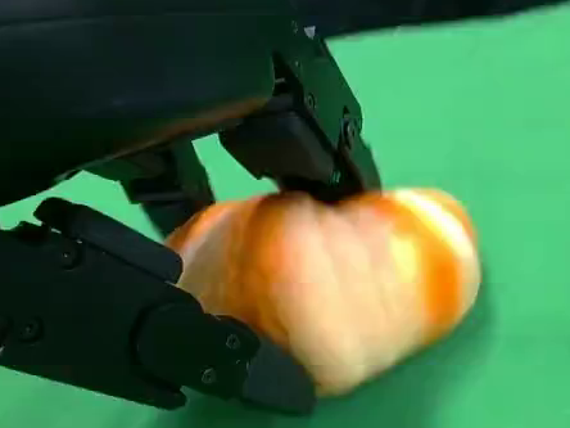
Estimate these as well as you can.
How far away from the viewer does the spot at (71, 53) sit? around 6.2 cm
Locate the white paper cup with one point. I can't spot any white paper cup.
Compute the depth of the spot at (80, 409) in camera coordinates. around 17.0 cm
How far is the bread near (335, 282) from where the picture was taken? around 12.7 cm
